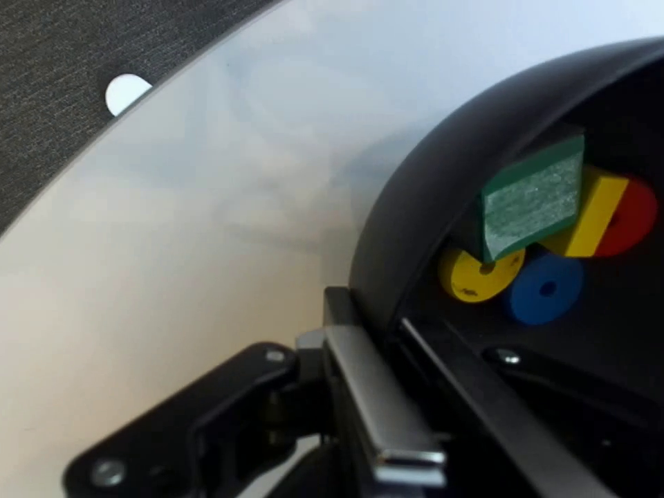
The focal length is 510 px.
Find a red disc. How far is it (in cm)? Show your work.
Position in the image: (634, 218)
Edges: (616, 254), (648, 187)
Apparent size = √((648 - 616)² + (254 - 187)²) = 74 px
Actual size ≈ 2.6 cm
Depth = focal length · actual size / apparent size = 510 · 2.6 / 74 = 17.9 cm
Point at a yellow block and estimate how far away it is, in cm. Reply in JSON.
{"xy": [588, 216], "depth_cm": 16.7}
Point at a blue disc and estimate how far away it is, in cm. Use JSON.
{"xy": [543, 299], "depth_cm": 19.8}
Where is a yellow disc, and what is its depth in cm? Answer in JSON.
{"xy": [470, 278], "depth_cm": 18.2}
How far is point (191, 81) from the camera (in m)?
0.182
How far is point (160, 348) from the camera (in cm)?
24.0
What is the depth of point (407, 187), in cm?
12.9
